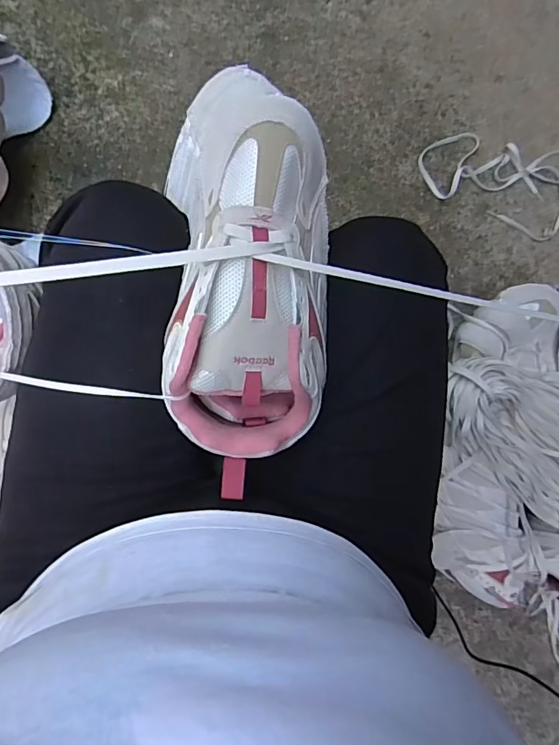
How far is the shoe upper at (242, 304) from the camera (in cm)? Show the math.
Edge pixels: (245, 65), (239, 500)
Actual size ≈ 30.4 cm
Apparent size = √((245 − 239)² + (500 − 65)²) = 435 px
Focal length ≈ 480 px
Depth = focal length × actual size / apparent size = 480 × 30.4 / 435 = 33.5 cm
